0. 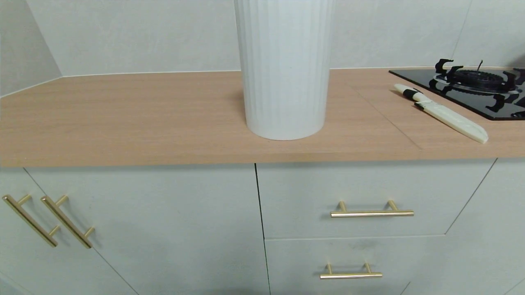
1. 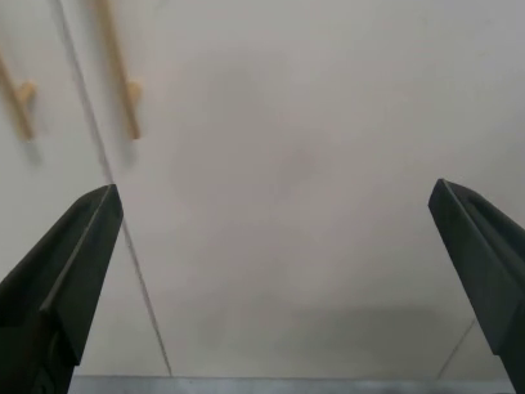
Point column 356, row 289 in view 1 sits 49.0 centimetres from the camera.
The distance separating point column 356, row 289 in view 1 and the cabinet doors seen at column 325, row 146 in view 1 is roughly 21.6 centimetres.
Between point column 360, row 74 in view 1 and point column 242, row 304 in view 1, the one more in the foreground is point column 360, row 74 in view 1.
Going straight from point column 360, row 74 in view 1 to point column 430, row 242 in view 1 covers 21.3 centimetres.
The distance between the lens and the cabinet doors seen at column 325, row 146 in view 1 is 34.5 centimetres.
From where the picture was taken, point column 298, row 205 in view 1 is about 39.1 centimetres away.
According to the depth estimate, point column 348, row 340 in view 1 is 58.1 centimetres from the camera.
